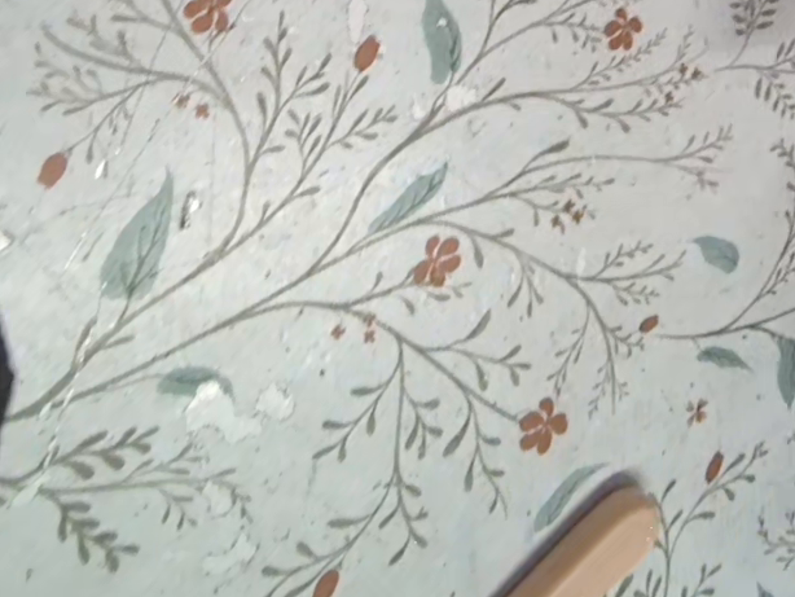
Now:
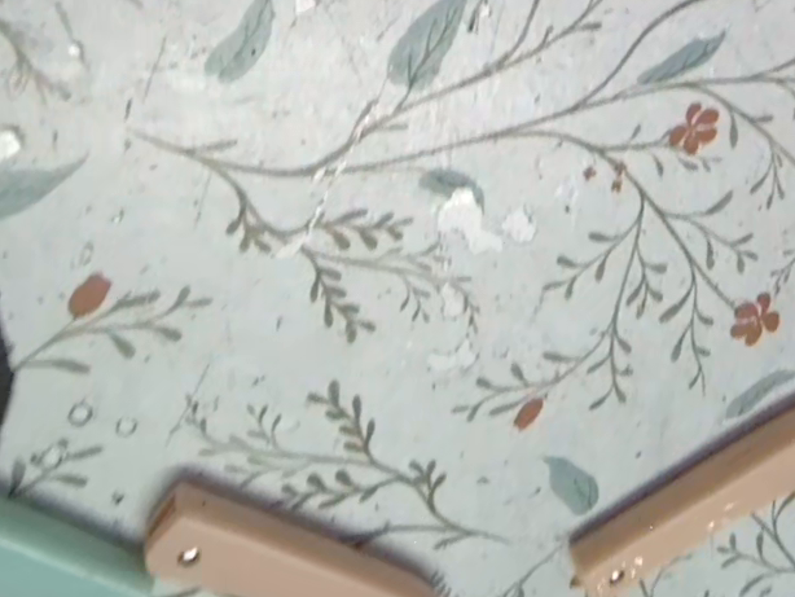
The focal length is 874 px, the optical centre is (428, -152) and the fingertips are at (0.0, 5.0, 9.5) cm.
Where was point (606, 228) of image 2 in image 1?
[367, 381]
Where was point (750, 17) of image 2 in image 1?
[469, 143]
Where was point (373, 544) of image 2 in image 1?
out of view
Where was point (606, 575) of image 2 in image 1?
out of view
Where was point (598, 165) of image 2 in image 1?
[346, 321]
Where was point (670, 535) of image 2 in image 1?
out of view
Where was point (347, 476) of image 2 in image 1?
out of view
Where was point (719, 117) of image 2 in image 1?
[459, 243]
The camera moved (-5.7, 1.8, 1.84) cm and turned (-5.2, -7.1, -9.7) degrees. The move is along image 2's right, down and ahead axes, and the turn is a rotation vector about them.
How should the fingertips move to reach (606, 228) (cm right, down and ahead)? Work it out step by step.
Match in image 1: (367, 381)
Lens distortion: small
With the camera's turn undone = (367, 381) rotated by (5.2, 7.1, 9.7) degrees = (398, 267)
Disparity in x = 398 - 606 = -208 px
Pixels from centre = 398 - 428 = -30 px
Depth = (focal length * move right - pixels from centre * move ahead) / disparity = (874 * (-5.7) - (-30) * 1.84) / (-208) = (-4981.8 - (-55.2)) / (-208) = -4926.6 / (-208) = 23.7 cm
Right of the camera: about 4.9 cm
Down from the camera: about 9.7 cm
Offset = (right, down, depth) - fingertips = (4.9, 9.7, 23.7) - (0.0, 5.0, 9.5) = (4.9, 4.7, 14.2) cm
Between the fingers? no
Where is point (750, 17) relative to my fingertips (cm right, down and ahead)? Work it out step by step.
Match in image 1: (469, 143)
Lens distortion: small
With the camera's turn undone = (469, 143) rotated by (5.2, 7.1, 9.7) degrees = (533, 71)
Disparity in x = 533 - 750 = -217 px
Pixels from centre = 533 - 428 = 105 px
Depth = (focal length * move right - pixels from centre * move ahead) / disparity = (874 * (-5.7) - 105 * 1.84) / (-217) = (-4981.8 - 193.2) / (-217) = -5175 / (-217) = 23.8 cm
Right of the camera: about 8.8 cm
Down from the camera: about 4.3 cm
Offset = (right, down, depth) - fingertips = (8.8, 4.3, 23.8) - (0.0, 5.0, 9.5) = (8.8, -0.7, 14.3) cm
Between the fingers? no
